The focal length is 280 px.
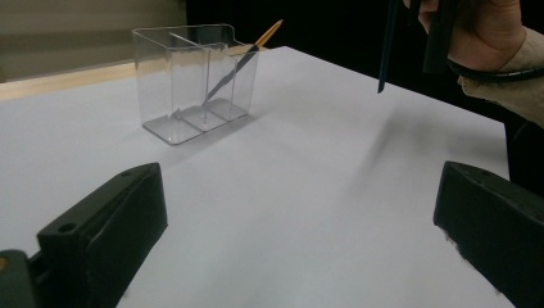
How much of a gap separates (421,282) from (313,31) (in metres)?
0.980

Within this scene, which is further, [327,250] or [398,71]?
[398,71]

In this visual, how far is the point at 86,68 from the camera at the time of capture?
137.9cm

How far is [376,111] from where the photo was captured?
465 millimetres

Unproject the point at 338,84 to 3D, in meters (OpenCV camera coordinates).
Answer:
(0.127, -0.136, 0.541)

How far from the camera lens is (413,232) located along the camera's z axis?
0.248 m

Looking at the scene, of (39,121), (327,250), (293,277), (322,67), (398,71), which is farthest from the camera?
(398,71)

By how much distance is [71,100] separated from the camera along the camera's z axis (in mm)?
328

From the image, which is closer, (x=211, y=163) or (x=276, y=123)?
(x=211, y=163)

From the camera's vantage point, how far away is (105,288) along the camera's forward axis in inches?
2.42

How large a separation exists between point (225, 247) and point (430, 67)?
303 mm

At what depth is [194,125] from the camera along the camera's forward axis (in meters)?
0.300

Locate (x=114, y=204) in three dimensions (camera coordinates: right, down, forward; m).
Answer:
(-0.037, 0.012, 0.066)

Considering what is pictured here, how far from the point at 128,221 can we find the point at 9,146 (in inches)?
10.52

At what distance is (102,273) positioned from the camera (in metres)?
0.060

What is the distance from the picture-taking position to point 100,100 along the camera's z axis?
33.9 cm

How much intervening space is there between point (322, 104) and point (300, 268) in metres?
0.302
